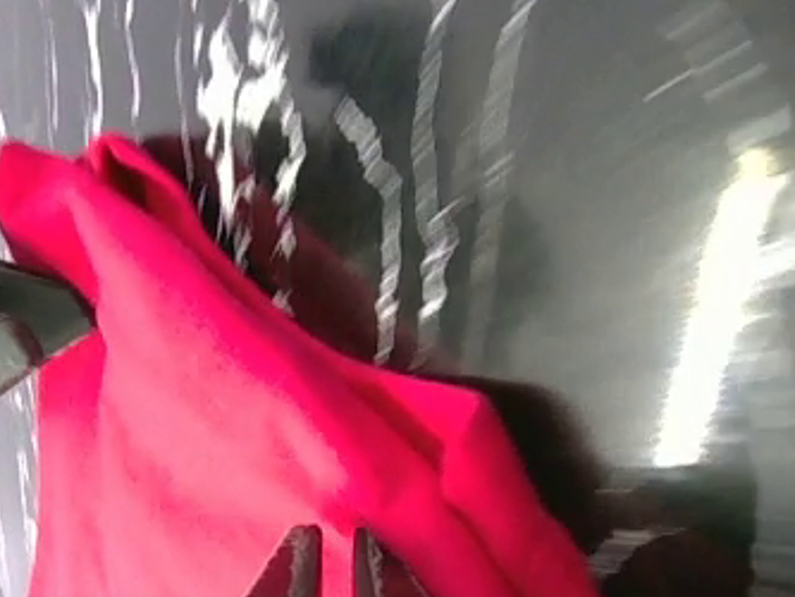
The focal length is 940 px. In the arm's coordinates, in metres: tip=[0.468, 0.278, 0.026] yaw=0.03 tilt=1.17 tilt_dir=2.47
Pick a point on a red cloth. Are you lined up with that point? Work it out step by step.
Red cloth: at (206, 431)
Where the gripper would land if lowered vertically: (343, 543)
Gap right in the picture ~ -0.051 m
Gap up in the picture ~ 0.008 m
Picture right, in the arm's axes = (cos(yaw), sin(yaw)) = (cos(0.03), sin(0.03)) = (1.000, 0.030)
Picture up, in the arm's axes = (-sin(yaw), cos(yaw)) = (-0.030, 1.000)
Move = gap right * picture right + gap up * picture up = -0.051 * (1.000, 0.030) + 0.008 * (-0.030, 1.000) = (-0.051, 0.006) m
Goal = tip + move = (0.468, 0.278) + (-0.051, 0.006) = (0.417, 0.284) m
Distance to move = sqrt((-0.051)**2 + 0.006**2) = 0.051 m
Lined up (within 0.02 m)? 0.051 >= 0.02, so no
